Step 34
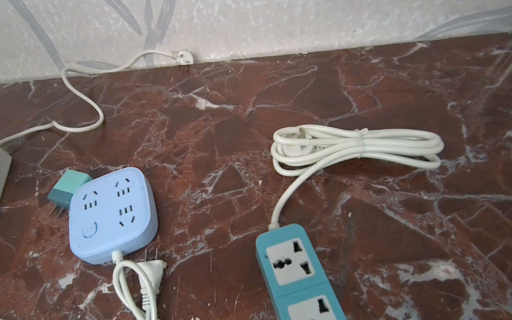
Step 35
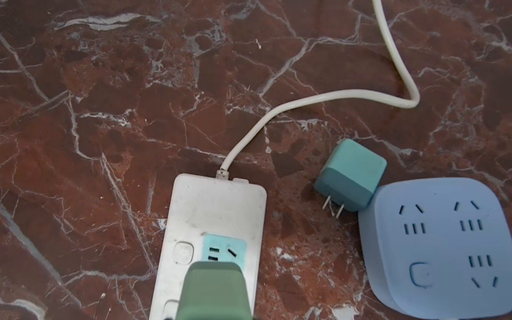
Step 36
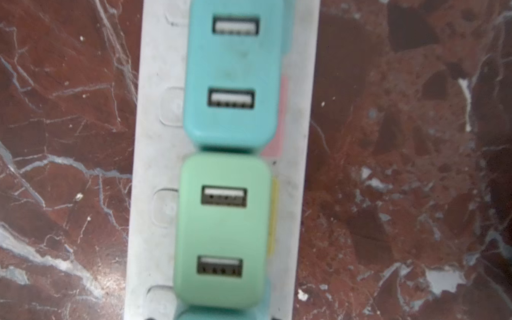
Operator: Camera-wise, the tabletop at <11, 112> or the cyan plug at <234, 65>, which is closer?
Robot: the cyan plug
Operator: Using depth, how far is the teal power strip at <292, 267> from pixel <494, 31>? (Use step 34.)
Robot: 18.7 inches
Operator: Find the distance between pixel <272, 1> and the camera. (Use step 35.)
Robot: 12.3 inches
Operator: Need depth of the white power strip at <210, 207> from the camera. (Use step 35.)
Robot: 8.1 inches
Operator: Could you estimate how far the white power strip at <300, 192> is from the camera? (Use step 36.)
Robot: 4.7 inches
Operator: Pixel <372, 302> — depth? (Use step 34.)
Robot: 9.7 inches
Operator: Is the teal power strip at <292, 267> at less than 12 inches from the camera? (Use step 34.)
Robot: yep
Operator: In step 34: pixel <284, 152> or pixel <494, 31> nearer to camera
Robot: pixel <284, 152>
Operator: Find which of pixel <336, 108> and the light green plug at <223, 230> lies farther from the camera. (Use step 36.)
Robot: pixel <336, 108>
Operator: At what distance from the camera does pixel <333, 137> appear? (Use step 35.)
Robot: 10.7 inches
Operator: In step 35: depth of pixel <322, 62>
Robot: 11.6 inches
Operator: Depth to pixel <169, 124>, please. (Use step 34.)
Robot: 15.3 inches
